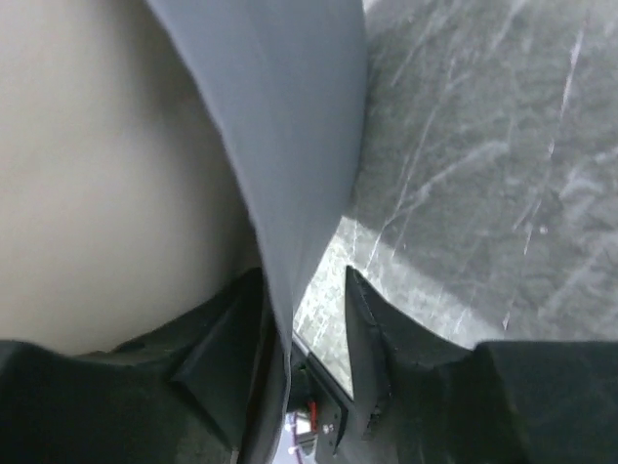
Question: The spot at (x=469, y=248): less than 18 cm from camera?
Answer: no

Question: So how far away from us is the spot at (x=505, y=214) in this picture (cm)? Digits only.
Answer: 28.6

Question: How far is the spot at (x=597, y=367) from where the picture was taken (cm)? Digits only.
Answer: 3.2

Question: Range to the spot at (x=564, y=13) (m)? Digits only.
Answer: 0.250

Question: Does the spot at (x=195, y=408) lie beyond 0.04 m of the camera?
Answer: yes

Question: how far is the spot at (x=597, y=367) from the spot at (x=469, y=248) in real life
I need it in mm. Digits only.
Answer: 304

